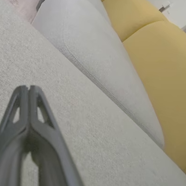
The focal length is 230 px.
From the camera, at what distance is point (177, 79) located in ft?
3.824

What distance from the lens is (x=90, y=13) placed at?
1173mm

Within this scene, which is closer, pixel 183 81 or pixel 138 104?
pixel 138 104

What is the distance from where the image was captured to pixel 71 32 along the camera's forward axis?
748 mm

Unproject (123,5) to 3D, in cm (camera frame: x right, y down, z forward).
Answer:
(27.4, -81.1, 222.3)

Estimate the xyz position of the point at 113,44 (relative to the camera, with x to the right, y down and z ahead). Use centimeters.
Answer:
(8.6, -21.5, 106.9)

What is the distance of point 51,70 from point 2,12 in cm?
12.1

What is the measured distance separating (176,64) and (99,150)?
1.032 meters

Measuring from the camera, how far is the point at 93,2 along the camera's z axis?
1693 millimetres

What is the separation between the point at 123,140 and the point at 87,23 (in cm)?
64.7

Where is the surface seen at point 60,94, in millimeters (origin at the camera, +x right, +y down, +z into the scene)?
(-44, 2, 319)

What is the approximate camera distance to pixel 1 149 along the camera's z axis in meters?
0.067

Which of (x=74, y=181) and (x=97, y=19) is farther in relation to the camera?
(x=97, y=19)

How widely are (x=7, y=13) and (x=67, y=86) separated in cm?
15.4

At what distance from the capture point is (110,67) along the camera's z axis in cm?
78.8

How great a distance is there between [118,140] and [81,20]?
0.645 meters

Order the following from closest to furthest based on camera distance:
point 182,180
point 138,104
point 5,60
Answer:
point 5,60 < point 182,180 < point 138,104

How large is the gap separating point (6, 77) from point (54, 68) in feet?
0.408

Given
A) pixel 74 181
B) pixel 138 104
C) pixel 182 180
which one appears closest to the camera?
pixel 74 181

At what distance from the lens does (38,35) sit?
16.07 inches

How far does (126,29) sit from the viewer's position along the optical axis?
1837mm

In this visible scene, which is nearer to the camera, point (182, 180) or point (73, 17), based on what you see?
point (182, 180)

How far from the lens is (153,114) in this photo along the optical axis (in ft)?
3.108
